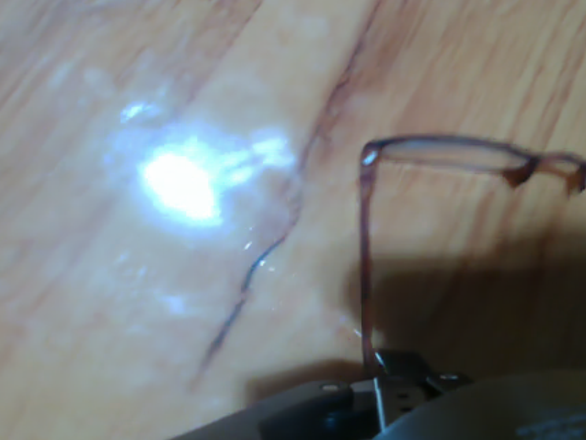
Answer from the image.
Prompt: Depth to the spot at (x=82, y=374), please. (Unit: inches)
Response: Approximately 8.7in.

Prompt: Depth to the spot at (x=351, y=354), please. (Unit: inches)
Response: Approximately 8.9in.

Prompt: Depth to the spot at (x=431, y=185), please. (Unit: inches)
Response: Approximately 9.0in.

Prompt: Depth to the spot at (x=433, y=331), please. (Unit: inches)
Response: Approximately 8.9in.

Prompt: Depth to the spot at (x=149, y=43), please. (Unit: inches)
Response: Approximately 8.8in.

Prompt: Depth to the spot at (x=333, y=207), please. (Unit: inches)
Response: Approximately 8.9in.

